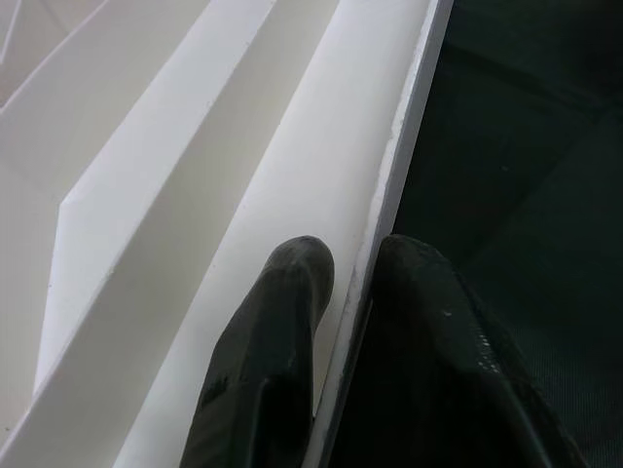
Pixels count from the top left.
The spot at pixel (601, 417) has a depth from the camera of 3.8 inches.
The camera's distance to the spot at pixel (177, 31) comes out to 9.0 inches.
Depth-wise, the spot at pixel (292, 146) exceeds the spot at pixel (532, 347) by 2.8 inches.
